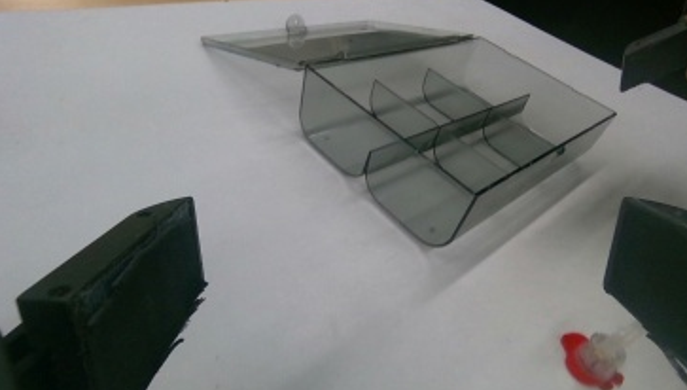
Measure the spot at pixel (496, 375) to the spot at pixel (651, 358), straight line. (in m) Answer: 0.087 m
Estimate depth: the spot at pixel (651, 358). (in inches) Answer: 7.3 in
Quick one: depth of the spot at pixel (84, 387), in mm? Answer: 59 mm
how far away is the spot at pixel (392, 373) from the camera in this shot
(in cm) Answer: 15.6 cm
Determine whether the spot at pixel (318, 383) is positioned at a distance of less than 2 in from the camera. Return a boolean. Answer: False
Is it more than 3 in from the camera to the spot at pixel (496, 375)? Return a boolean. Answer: True
